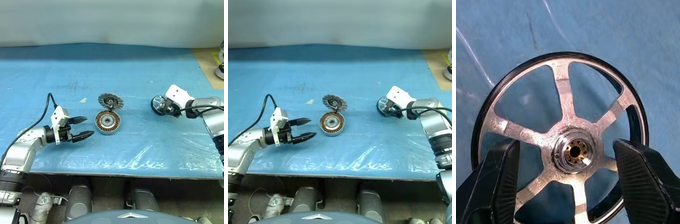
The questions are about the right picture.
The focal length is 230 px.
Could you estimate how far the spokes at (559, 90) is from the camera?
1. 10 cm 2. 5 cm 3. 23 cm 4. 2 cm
1

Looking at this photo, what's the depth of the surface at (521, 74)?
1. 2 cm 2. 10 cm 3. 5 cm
2

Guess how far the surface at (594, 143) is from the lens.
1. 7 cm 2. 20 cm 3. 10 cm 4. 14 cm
3

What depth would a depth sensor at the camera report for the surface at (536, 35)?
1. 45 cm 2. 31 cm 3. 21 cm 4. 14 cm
4

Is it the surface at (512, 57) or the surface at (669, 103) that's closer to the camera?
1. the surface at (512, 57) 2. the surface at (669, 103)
1

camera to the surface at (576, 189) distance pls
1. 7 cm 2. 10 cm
2

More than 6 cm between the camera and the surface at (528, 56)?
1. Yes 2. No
1

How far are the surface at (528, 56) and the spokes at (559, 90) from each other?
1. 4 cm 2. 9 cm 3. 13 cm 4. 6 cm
1

